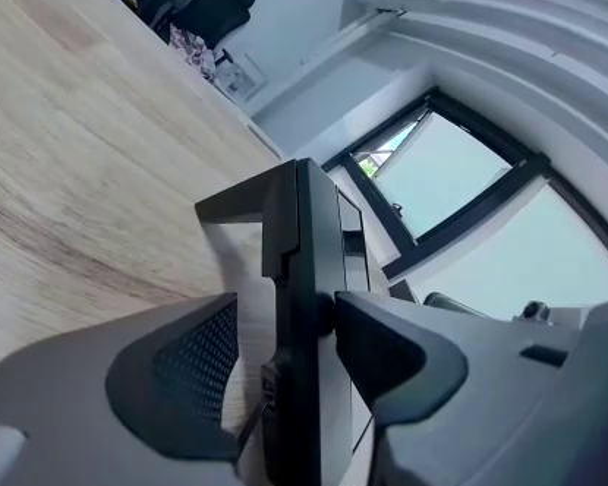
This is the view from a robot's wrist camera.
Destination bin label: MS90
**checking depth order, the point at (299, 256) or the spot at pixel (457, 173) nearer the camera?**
The point at (299, 256).

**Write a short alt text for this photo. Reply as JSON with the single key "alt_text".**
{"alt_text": "A two-fingered gripper around a black object on a light wooden surface, with dark-framed windows in the background."}

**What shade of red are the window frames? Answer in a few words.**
They aren't red; they're black.

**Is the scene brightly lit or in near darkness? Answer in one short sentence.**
The scene is brightly lit.

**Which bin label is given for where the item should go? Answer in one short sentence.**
The item should go to the bin labelled MS90.

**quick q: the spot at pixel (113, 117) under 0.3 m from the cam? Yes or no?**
Yes.

